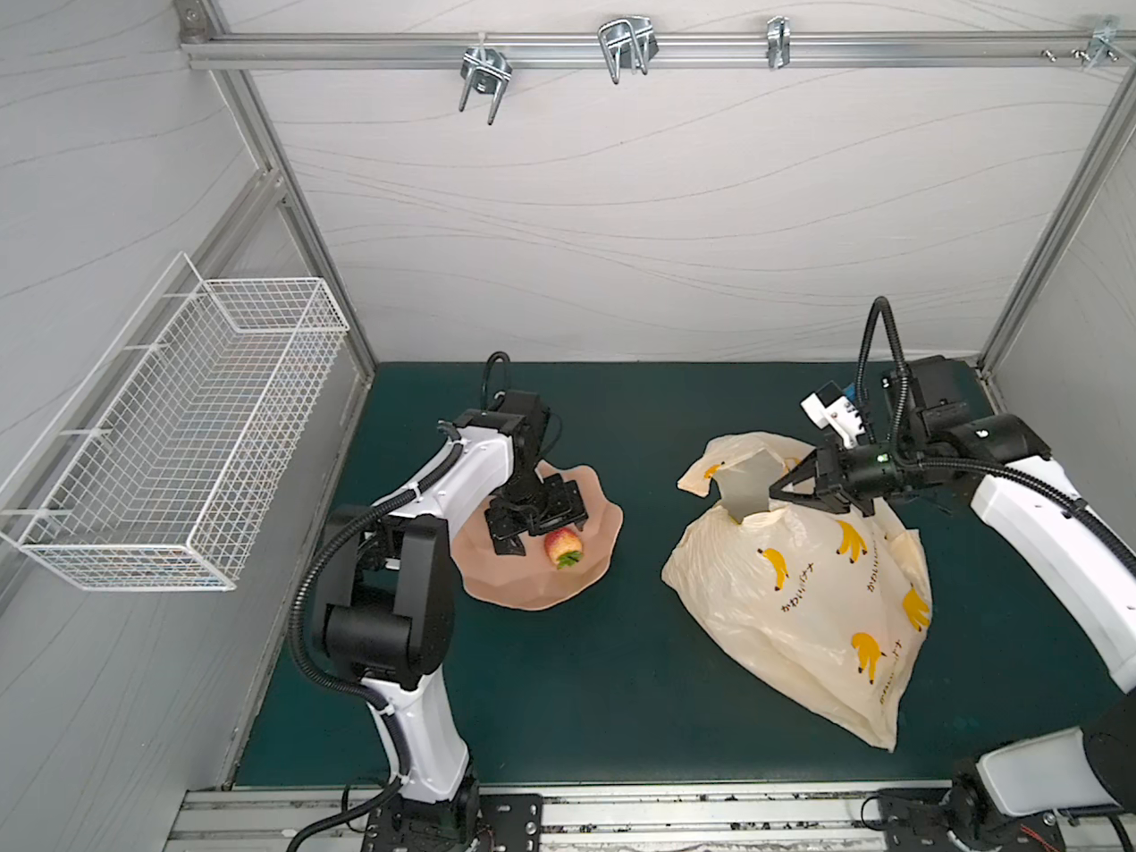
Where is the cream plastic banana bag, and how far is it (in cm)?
(832, 611), 78.7 cm
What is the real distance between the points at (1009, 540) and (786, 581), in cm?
25.0
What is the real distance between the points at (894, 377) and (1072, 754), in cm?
35.2
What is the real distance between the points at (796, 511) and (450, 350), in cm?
77.6
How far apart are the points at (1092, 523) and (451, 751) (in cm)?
59.6
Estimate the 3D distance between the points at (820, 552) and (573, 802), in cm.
42.1
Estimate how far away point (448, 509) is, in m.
0.556
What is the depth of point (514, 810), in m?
0.762
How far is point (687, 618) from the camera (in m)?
0.813
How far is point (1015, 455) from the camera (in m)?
0.552
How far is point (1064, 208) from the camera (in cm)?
102.1
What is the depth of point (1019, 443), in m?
0.562
